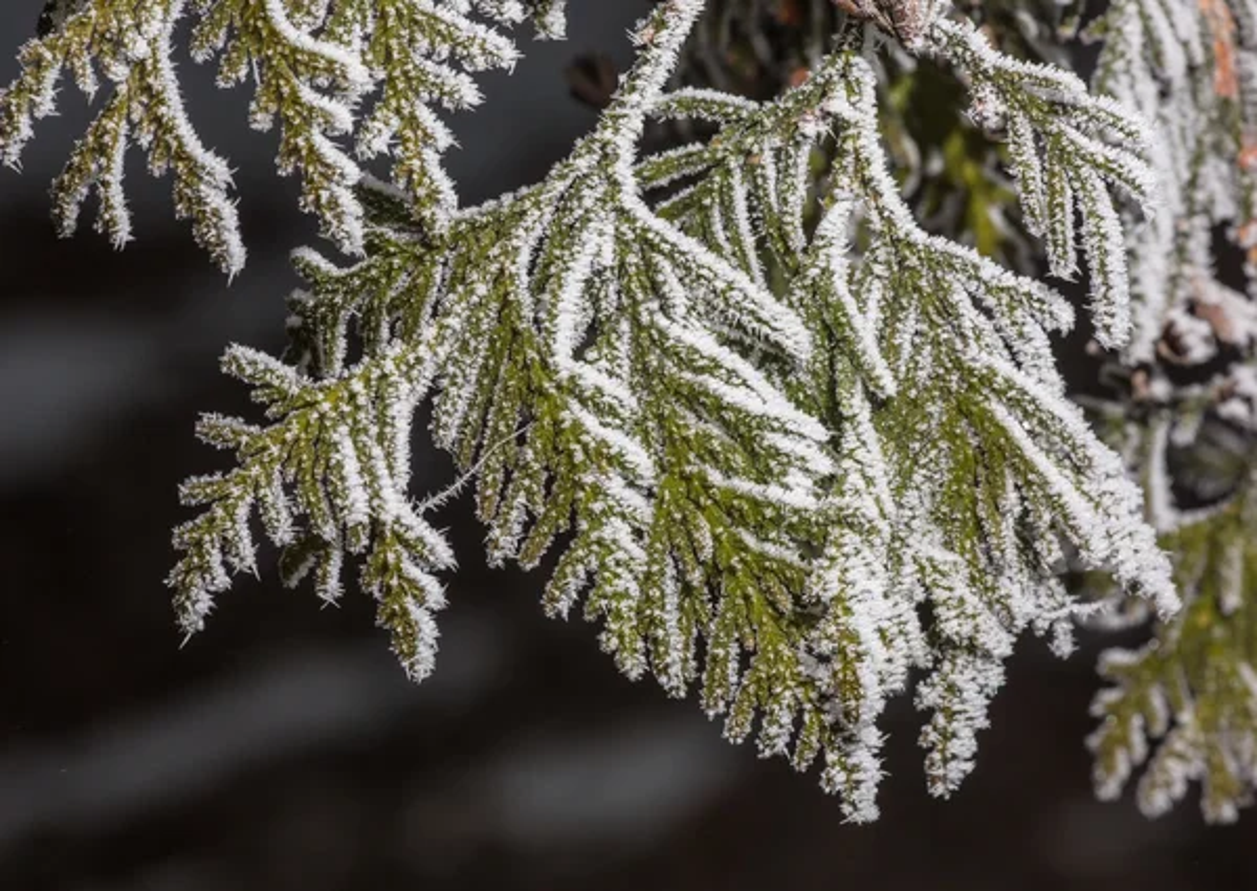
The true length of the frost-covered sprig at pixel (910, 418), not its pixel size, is 10 cm.
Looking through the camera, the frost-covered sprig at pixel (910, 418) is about 23 cm away.
